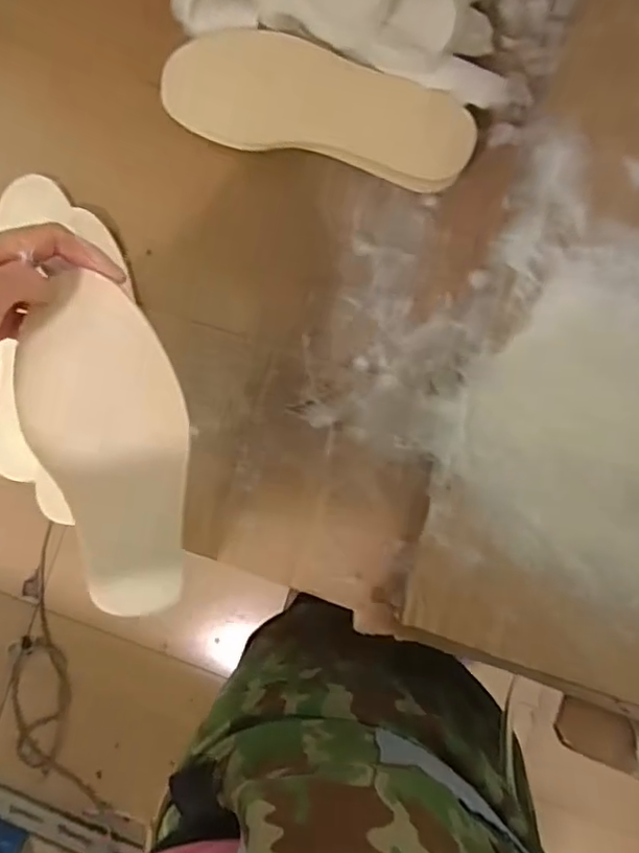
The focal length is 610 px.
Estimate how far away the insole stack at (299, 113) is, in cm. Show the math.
Opposite edges: (162, 67), (476, 143)
Physical span ≈ 27.7 cm
Apparent span = sqrt((476 - 162)^2 + (143 - 67)^2) = 323 px
Depth = focal length * physical span / apparent span = 610 * 27.7 / 323 = 52.3 cm
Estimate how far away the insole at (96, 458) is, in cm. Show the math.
Opposite edges: (52, 298), (177, 600)
Physical span ≈ 22.0 cm
Apparent span = sqrt((177 - 52)^2 + (600 - 298)^2) = 327 px
Depth = focal length * physical span / apparent span = 610 * 22.0 / 327 = 41.0 cm
